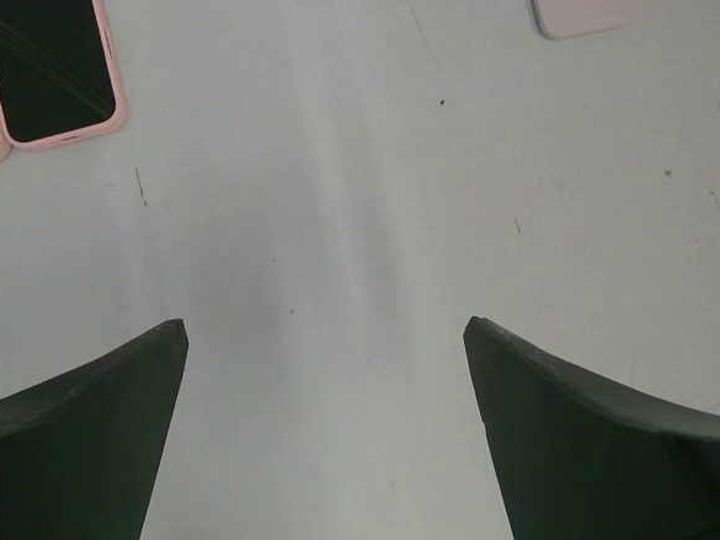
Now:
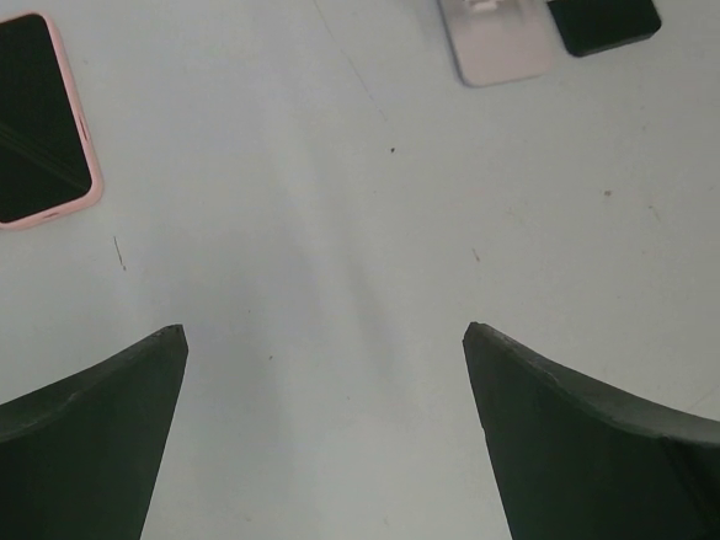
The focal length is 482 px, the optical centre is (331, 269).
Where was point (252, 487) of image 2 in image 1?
[260, 438]
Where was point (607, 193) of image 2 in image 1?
[667, 173]
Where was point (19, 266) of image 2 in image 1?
[34, 189]
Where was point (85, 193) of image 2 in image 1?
[108, 118]
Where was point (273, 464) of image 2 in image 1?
[283, 418]
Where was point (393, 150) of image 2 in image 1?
[442, 103]
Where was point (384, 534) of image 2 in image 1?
[388, 497]
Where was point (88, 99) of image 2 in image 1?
[114, 12]
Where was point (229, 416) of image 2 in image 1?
[242, 366]
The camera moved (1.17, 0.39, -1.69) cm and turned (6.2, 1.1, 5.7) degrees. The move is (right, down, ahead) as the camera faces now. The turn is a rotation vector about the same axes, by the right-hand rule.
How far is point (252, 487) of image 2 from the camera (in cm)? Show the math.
Match in image 1: (260, 438)
Lens distortion: small
With the camera's turn undone = (260, 438) rotated by (-6.2, -1.1, -5.7) degrees = (268, 507)
Parallax in y = 507 - 487 = 20 px
Pixels from centre = 507 - 269 = 238 px
Depth = (focal length × move down - pixels from centre × move ahead) / parallax = (482 × 0.39 - 238 × (-1.69)) / 20 = (187.98 - (-402.22)) / 20 = 590.2 / 20 = 29.5 cm
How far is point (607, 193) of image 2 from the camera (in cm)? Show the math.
Match in image 1: (667, 173)
Lens distortion: small
With the camera's turn undone = (667, 173) rotated by (-6.2, -1.1, -5.7) degrees = (639, 196)
Parallax in x = 639 - 607 = 32 px
Pixels from centre = 639 - 331 = 308 px
Depth = (focal length × move right - pixels from centre × move ahead) / parallax = (482 × 1.17 - 308 × (-1.69)) / 32 = (563.94 - (-520.52)) / 32 = 1084.46 / 32 = 33.9 cm
